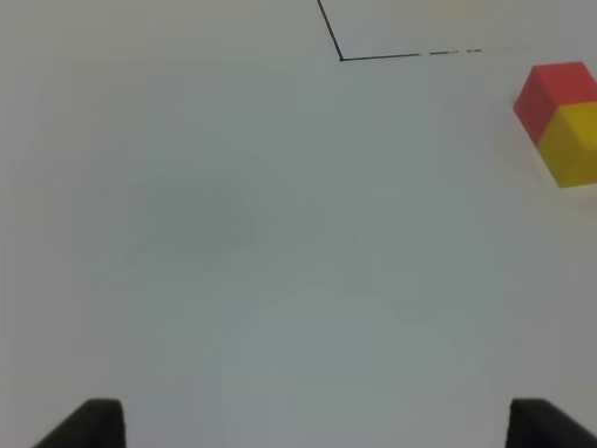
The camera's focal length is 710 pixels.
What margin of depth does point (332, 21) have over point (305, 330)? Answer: 218 mm
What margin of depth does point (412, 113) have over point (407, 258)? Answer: 99 mm
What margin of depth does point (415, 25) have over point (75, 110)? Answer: 97 mm
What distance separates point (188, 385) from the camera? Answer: 390 mm
